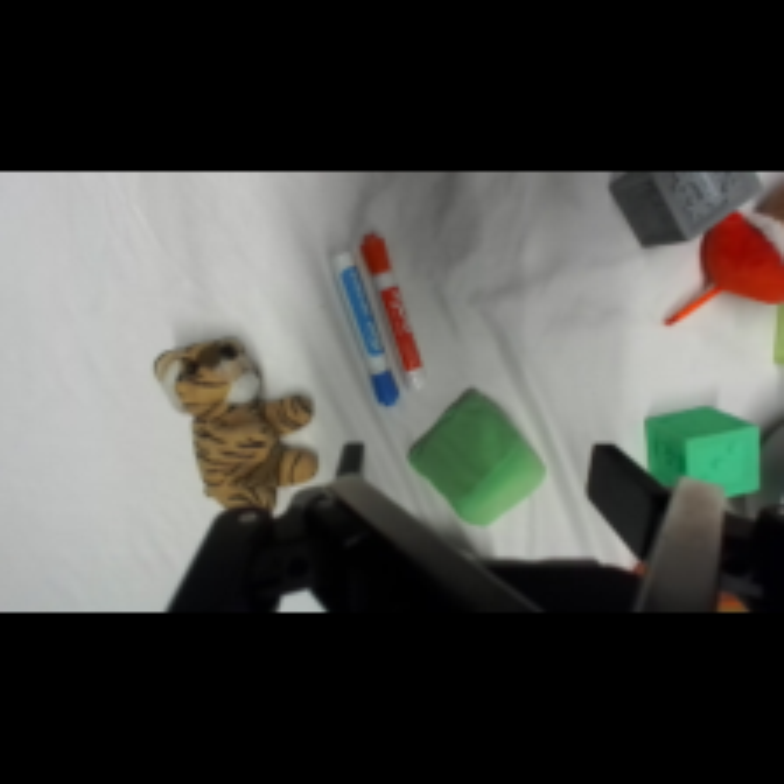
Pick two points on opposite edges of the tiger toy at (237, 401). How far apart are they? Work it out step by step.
Physical size: about 11.6 cm
Opposite edges: (213, 344), (275, 489)
Size in pixels = sqrt((275 - 213)^2 + (489 - 344)^2) = 158 px
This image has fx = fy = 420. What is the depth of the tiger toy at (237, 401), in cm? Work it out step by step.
Depth = focal length * physical size / size in pixels = 420 * 11.6 / 158 = 30.8 cm
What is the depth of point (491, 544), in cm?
38.7
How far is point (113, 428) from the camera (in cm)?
35.2
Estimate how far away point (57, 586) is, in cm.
38.7
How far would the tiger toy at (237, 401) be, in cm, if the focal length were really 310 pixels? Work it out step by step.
Depth = focal length * physical size / size in pixels = 310 * 11.6 / 158 = 22.8 cm
